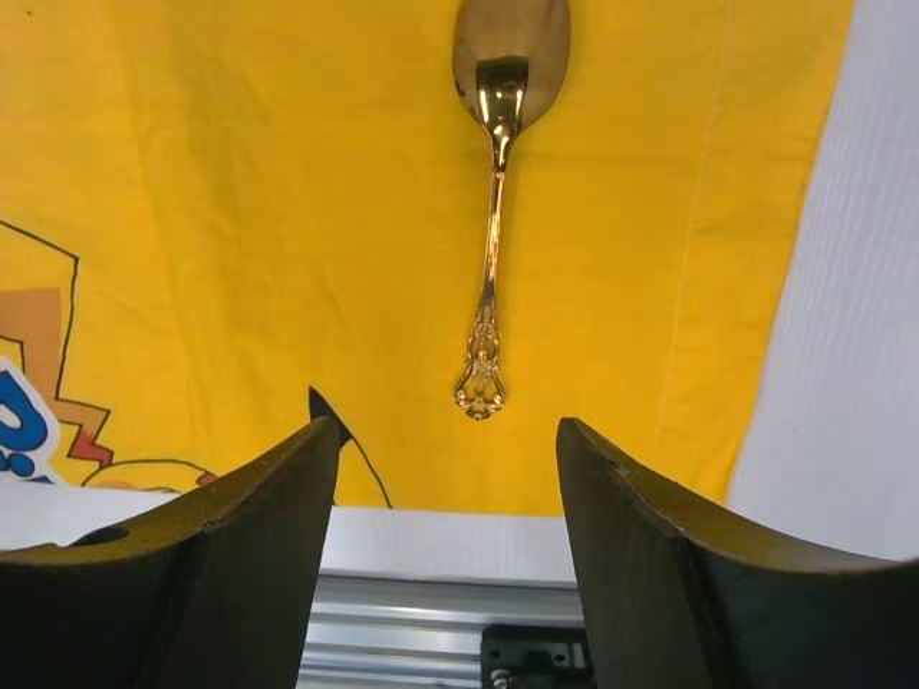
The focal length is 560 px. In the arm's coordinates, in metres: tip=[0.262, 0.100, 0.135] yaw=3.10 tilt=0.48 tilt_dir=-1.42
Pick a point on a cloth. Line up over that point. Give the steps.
Cloth: pixel (244, 183)
Going straight down, the gripper lands at: (474, 293)
Offset right in the picture: about -0.101 m
Offset up in the picture: about 0.047 m
Picture right, in the arm's axes = (cos(yaw), sin(yaw)) = (cos(3.10), sin(3.10)) = (-0.999, 0.042)
Picture up, in the arm's axes = (-sin(yaw), cos(yaw)) = (-0.042, -0.999)
Move = offset right * picture right + offset up * picture up = -0.101 * (-0.999, 0.042) + 0.047 * (-0.042, -0.999) = (0.099, -0.051) m
Goal = tip + move = (0.262, 0.100) + (0.099, -0.051) = (0.361, 0.049) m
Distance to move = sqrt(0.099^2 + (-0.051)^2) = 0.111 m
Already lined up (within 0.02 m)? 0.111 >= 0.02, so no
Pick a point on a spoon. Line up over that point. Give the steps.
Spoon: pixel (511, 43)
Going straight down, the gripper lands at: (474, 293)
Offset right in the picture: about 0.012 m
Offset up in the picture: about 0.101 m
Picture right, in the arm's axes = (cos(yaw), sin(yaw)) = (cos(3.10), sin(3.10)) = (-0.999, 0.042)
Picture up, in the arm's axes = (-sin(yaw), cos(yaw)) = (-0.042, -0.999)
Move = offset right * picture right + offset up * picture up = 0.012 * (-0.999, 0.042) + 0.101 * (-0.042, -0.999) = (-0.016, -0.100) m
Goal = tip + move = (0.262, 0.100) + (-0.016, -0.100) = (0.246, 0.000) m
Distance to move = sqrt((-0.016)^2 + (-0.100)^2) = 0.101 m
Already lined up (within 0.02 m)? 0.101 >= 0.02, so no
